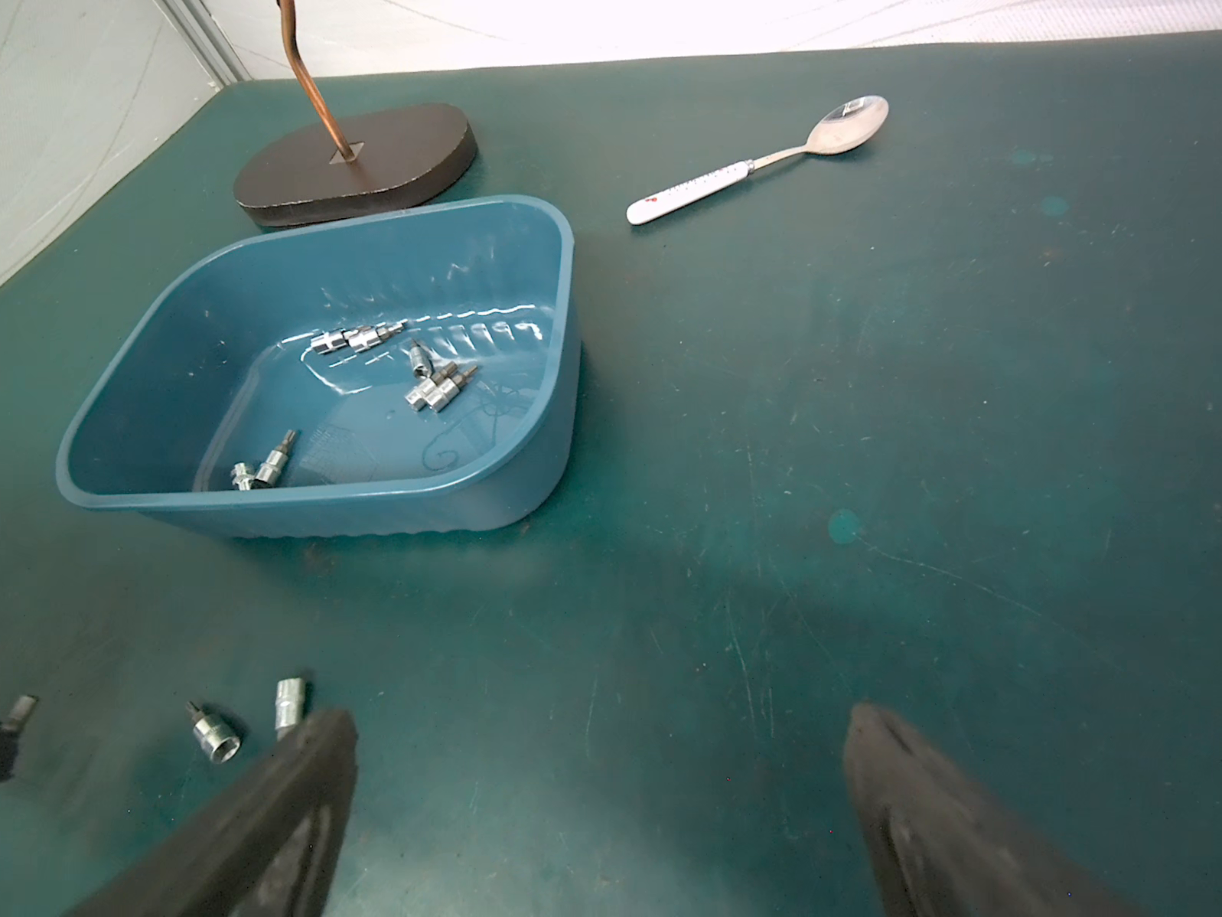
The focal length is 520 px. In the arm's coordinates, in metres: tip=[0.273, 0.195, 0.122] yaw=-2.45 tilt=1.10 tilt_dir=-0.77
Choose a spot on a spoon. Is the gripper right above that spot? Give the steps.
Spoon: at (854, 121)
Going straight down, the gripper lands at: (659, 798)
Error right in the picture ~ 0.162 m
Error up in the picture ~ 0.366 m
Picture right, in the arm's axes = (cos(yaw), sin(yaw)) = (cos(-2.45), sin(-2.45)) = (-0.770, -0.638)
Picture up, in the arm's axes = (-sin(yaw), cos(yaw)) = (0.638, -0.770)
Move = error right * picture right + error up * picture up = 0.162 * (-0.770, -0.638) + 0.366 * (0.638, -0.770) = (0.109, -0.385) m
New position = tip + move = (0.273, 0.195) + (0.109, -0.385) = (0.382, -0.190) m
Length of the move = sqrt(0.109**2 + (-0.385)**2) = 0.400 m
Lined up (within 0.02 m)? 0.400 >= 0.02, so no
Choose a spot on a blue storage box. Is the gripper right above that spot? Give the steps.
Blue storage box: at (216, 376)
Going straight down, the gripper lands at: (659, 798)
Error right in the picture ~ -0.257 m
Error up in the picture ~ 0.205 m
Picture right, in the arm's axes = (cos(yaw), sin(yaw)) = (cos(-2.45), sin(-2.45)) = (-0.770, -0.638)
Picture up, in the arm's axes = (-sin(yaw), cos(yaw)) = (0.638, -0.770)
Move = error right * picture right + error up * picture up = -0.257 * (-0.770, -0.638) + 0.205 * (0.638, -0.770) = (0.329, 0.006) m
New position = tip + move = (0.273, 0.195) + (0.329, 0.006) = (0.602, 0.201) m
Length of the move = sqrt(0.329**2 + 0.006**2) = 0.329 m
Lined up (within 0.02 m)? 0.329 >= 0.02, so no
